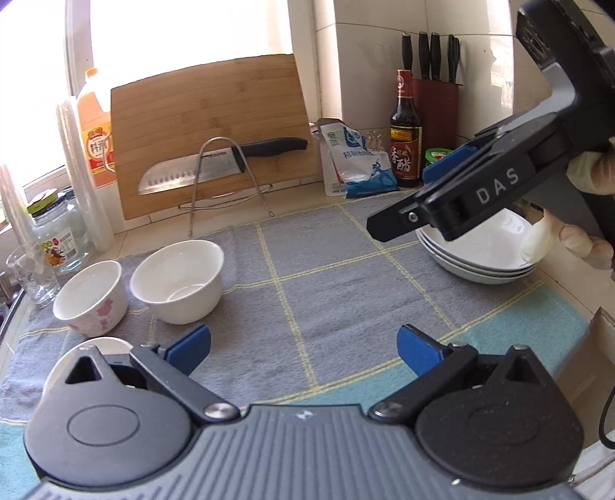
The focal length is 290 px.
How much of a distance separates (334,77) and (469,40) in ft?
1.035

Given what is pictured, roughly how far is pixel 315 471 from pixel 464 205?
4.38 inches

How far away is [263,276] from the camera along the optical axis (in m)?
0.355

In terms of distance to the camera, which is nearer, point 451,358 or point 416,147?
point 451,358

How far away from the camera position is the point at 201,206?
21.35 inches

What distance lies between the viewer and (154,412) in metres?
0.054

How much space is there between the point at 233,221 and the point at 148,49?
46.1 centimetres

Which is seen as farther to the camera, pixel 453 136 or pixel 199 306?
pixel 453 136

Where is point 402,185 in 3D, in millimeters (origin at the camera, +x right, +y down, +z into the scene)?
(204, -148, 562)

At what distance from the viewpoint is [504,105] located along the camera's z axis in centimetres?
40.1

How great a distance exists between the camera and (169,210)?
20.60 inches

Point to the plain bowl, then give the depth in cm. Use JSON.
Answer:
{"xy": [179, 279], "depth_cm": 33.1}

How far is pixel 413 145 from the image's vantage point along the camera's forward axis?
0.509 meters

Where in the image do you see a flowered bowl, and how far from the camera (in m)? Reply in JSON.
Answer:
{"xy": [91, 294], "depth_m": 0.301}

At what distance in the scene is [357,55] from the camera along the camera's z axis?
48.9 centimetres

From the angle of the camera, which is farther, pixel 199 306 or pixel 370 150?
pixel 370 150

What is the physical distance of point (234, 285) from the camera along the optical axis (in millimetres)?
340

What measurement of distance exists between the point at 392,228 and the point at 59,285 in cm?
51.3

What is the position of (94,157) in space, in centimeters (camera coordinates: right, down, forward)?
(-40.4, -19.1, 42.2)
